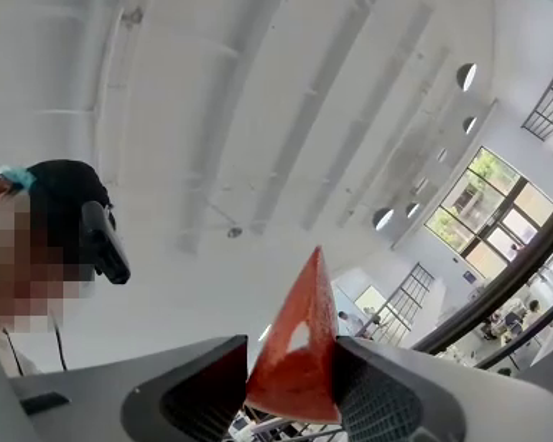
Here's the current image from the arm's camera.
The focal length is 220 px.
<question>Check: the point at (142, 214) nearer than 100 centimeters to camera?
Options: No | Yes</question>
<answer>No</answer>
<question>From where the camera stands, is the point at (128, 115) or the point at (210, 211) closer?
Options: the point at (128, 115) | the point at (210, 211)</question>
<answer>the point at (128, 115)</answer>
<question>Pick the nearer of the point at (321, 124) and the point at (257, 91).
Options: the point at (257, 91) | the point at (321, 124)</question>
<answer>the point at (257, 91)</answer>
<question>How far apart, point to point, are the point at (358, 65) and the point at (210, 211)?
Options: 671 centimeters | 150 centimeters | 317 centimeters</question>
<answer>317 centimeters</answer>
